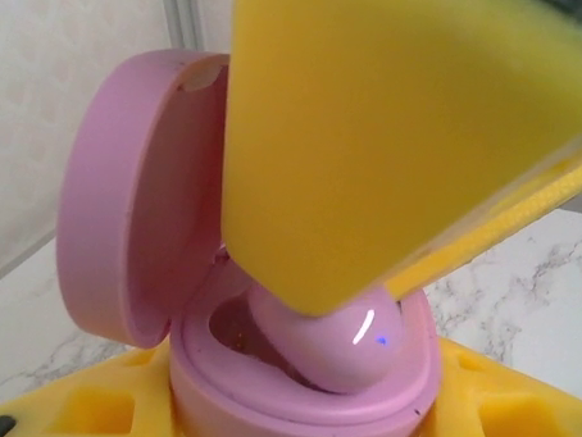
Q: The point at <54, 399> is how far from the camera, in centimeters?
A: 6.6 centimeters.
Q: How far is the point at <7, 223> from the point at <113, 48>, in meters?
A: 0.256 meters.
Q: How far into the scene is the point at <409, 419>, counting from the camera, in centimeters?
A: 6.1 centimeters.
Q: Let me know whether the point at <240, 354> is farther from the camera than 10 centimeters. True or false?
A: False.
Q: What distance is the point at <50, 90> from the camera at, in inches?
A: 22.6 inches.
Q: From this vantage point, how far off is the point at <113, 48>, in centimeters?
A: 64.8 centimeters.
